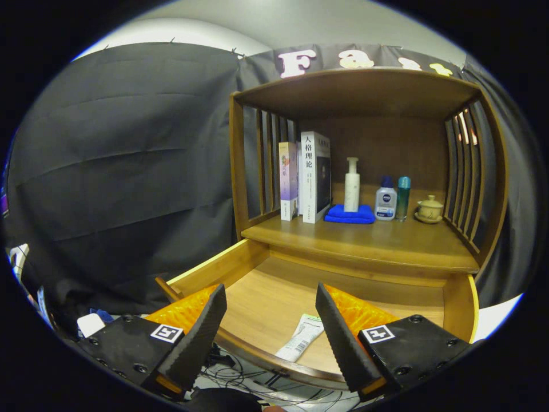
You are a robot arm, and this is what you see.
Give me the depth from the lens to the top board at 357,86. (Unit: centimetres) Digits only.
29
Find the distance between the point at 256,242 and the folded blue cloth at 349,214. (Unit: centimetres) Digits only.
24
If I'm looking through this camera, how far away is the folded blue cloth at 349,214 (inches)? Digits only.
17
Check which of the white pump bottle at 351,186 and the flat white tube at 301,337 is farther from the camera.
white pump bottle
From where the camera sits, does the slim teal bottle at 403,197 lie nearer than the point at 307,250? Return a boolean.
false
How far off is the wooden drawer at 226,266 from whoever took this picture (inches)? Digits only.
14
